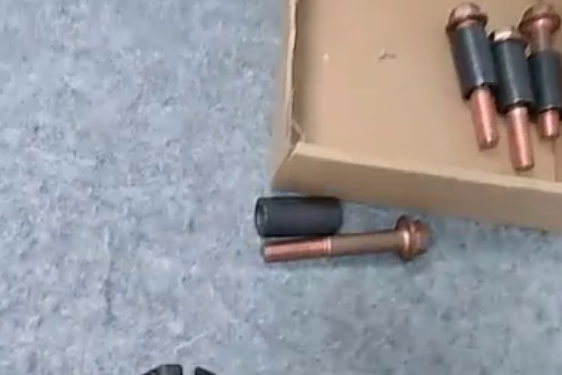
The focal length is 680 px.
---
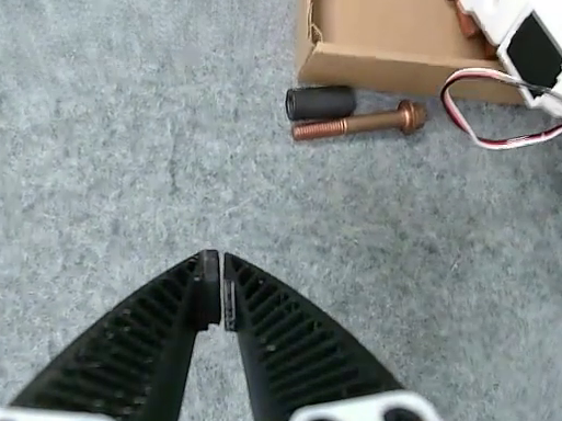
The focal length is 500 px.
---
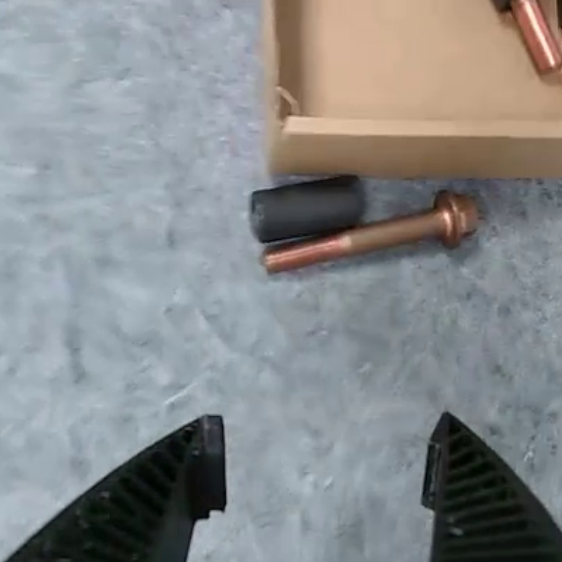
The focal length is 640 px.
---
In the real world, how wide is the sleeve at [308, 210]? I'd estimate 19 millimetres.
